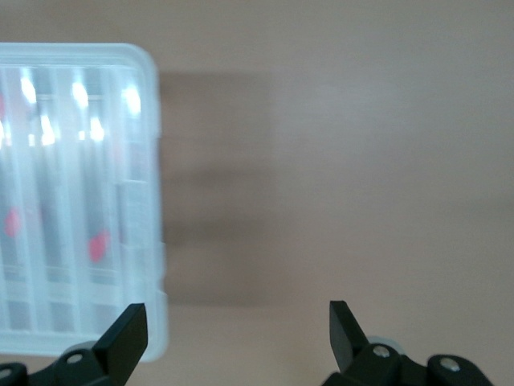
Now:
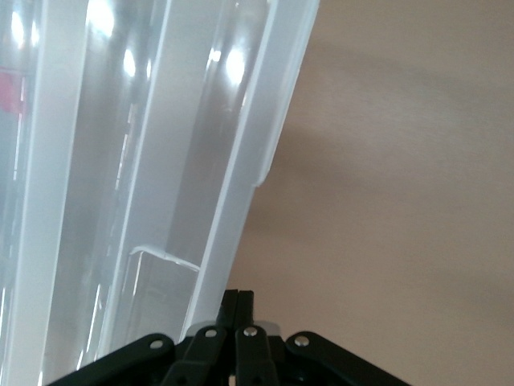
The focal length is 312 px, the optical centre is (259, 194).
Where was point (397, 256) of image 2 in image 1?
[396, 176]
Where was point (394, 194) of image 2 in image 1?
[382, 141]
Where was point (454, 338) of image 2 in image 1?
[441, 212]
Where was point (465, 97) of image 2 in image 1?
[401, 79]
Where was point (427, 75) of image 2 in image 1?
[379, 74]
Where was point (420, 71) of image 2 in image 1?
[374, 72]
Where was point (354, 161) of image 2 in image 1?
[355, 130]
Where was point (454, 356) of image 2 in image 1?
[444, 222]
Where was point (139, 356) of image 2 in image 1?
on the gripper
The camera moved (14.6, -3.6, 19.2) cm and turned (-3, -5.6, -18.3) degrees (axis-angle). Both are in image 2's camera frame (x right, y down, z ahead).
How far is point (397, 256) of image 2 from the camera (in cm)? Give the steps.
Same point in image 1: (396, 176)
Lens distortion: small
With the camera's turn undone = (396, 176) rotated by (3, 5.6, 18.3) degrees = (435, 210)
Parallax in y = 210 − 256 = -46 px
Pixels from centre = 210 − 194 = 16 px
Depth = (focal length × move down − pixels from centre × move ahead) ÷ parallax = (312 × (-3.6) − 16 × 19.2) ÷ (-46) = (-1123.2 − 307.2) ÷ (-46) = -1430.4 ÷ (-46) = 31.1 cm
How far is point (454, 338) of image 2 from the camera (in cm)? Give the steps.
Same point in image 1: (441, 212)
Lens distortion: small
With the camera's turn undone = (441, 212) rotated by (3, 5.6, 18.3) degrees = (469, 261)
Parallax in y = 261 − 338 = -77 px
Pixels from centre = 261 − 194 = 67 px
Depth = (focal length × move down − pixels from centre × move ahead) ÷ parallax = (312 × (-3.6) − 67 × 19.2) ÷ (-77) = (-1123.2 − 1286.4) ÷ (-77) = -2409.6 ÷ (-77) = 31.3 cm
